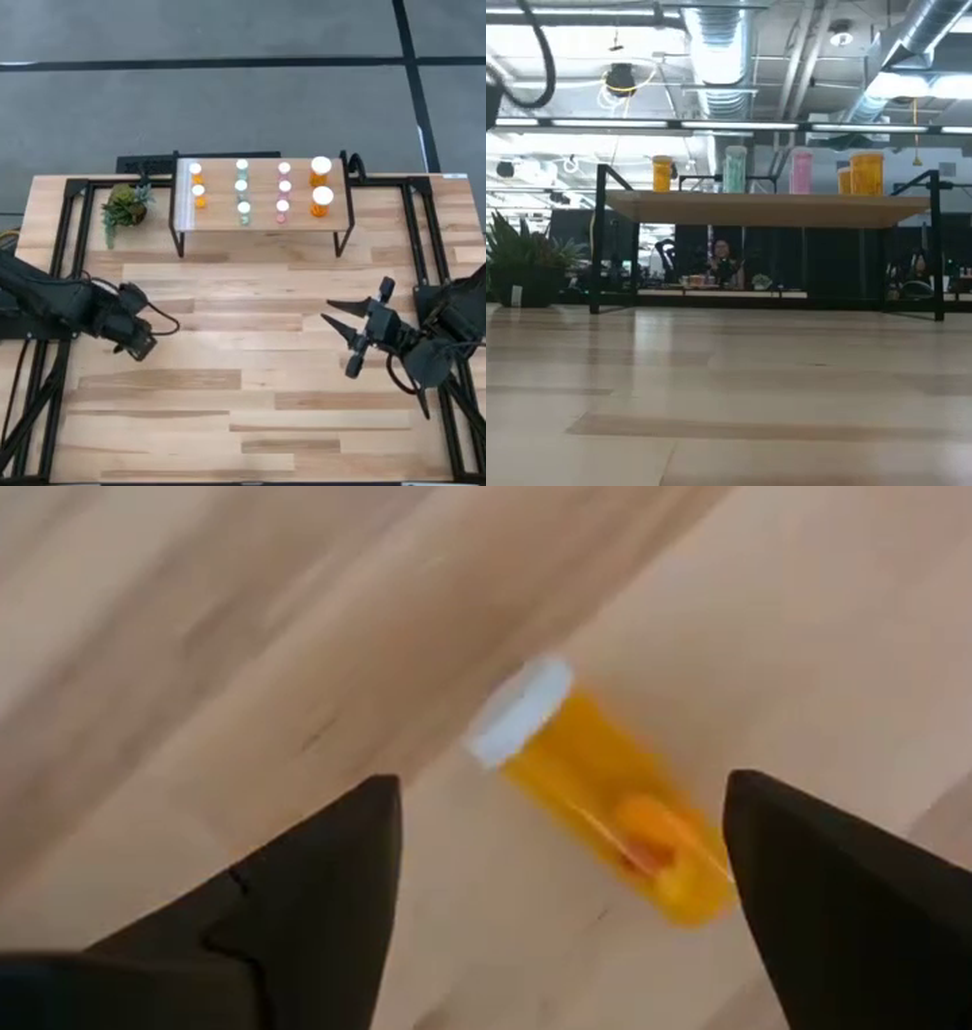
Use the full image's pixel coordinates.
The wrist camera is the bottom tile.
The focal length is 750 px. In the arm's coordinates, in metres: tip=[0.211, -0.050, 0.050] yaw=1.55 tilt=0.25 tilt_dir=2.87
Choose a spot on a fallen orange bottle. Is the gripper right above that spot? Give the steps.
Fallen orange bottle: pixel (600, 791)
Spot straight below the gripper: (530, 744)
Offset right in the picture ≈ 0.015 m
Offset up in the picture ≈ -0.011 m
Picture right, in the arm's axes = (cos(yaw), sin(yaw)) = (cos(1.55), sin(1.55)) = (0.021, 1.000)
Picture up, in the arm's axes = (-sin(yaw), cos(yaw)) = (-1.000, 0.021)
Move = offset right × picture right + offset up × picture up = 0.015 × (0.021, 1.000) + (-0.011) × (-1.000, 0.021) = (0.011, 0.015) m
Goal = tip + move = (0.211, -0.050) + (0.011, 0.015) = (0.222, -0.035) m
Distance to move = √(0.011² + 0.015²) = 0.019 m
Lined up (within 0.02 m)? 0.019 < 0.02, so yes
